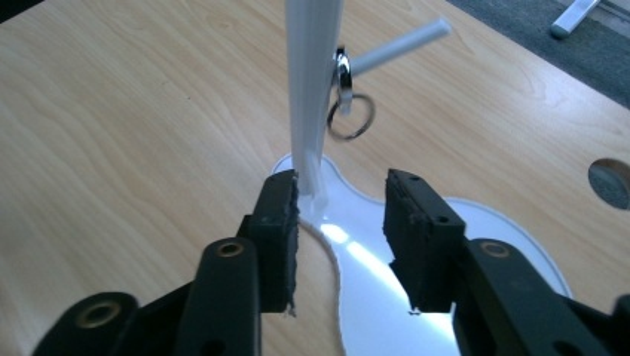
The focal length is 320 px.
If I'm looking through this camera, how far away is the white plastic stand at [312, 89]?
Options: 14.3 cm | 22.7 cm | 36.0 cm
14.3 cm
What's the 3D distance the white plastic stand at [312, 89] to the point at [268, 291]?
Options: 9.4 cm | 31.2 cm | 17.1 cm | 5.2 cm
9.4 cm
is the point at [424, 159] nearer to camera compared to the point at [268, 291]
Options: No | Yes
No
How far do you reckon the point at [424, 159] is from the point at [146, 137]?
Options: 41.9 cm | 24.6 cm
24.6 cm
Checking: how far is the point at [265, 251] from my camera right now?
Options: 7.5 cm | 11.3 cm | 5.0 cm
7.5 cm
